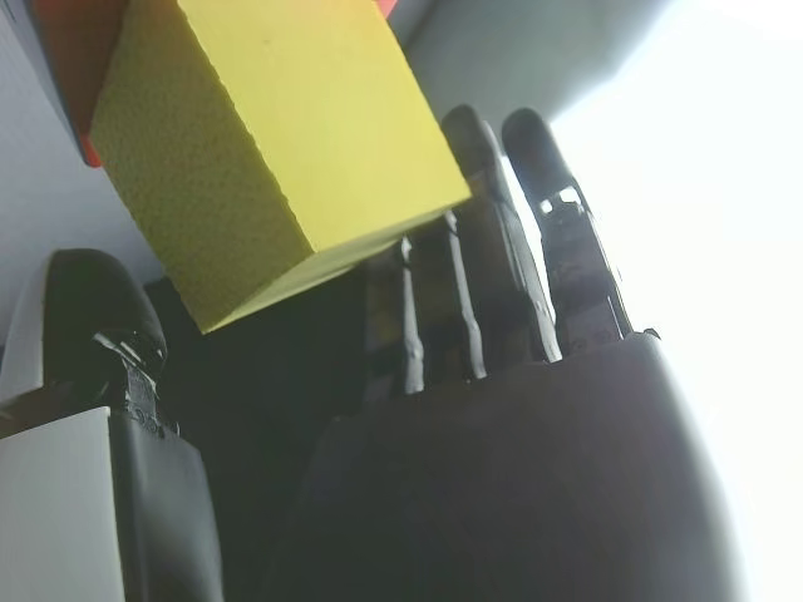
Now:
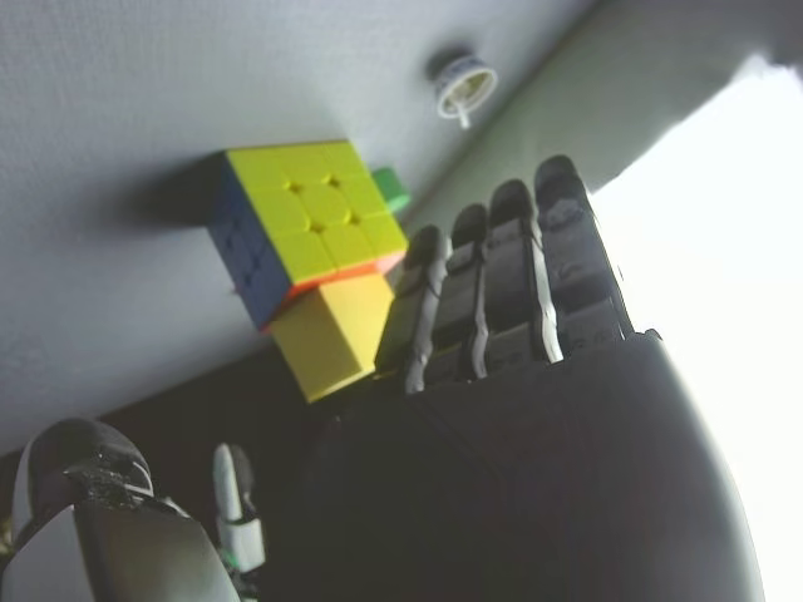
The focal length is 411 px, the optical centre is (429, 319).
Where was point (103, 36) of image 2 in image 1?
out of view
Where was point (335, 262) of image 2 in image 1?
out of view
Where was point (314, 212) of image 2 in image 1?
out of view
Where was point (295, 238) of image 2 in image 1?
out of view
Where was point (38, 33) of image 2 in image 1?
out of view
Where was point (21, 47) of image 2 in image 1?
out of view
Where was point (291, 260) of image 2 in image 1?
out of view
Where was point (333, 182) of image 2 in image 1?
out of view
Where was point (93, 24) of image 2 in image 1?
out of view
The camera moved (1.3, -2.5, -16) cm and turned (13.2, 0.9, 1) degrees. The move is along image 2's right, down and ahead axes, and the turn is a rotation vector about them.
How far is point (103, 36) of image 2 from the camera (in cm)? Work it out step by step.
In image 1: out of view, so can't triangulate
Estimated depth: about 14.5 cm
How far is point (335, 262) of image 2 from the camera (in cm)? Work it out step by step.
In image 1: out of view, so can't triangulate
Estimated depth: about 24.4 cm
